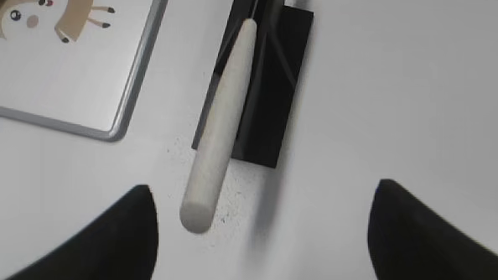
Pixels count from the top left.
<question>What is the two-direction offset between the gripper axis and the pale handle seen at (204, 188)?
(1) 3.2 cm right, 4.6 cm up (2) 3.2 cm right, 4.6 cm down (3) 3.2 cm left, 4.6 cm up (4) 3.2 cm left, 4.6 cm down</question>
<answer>4</answer>
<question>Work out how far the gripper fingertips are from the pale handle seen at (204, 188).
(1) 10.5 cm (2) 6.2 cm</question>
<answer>1</answer>
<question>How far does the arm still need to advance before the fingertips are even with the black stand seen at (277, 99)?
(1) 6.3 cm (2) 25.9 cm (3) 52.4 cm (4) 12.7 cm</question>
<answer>2</answer>
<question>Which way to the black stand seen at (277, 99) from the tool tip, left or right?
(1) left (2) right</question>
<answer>2</answer>
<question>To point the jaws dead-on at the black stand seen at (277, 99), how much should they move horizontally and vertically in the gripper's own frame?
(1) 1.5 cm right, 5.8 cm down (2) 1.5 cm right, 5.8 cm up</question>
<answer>1</answer>
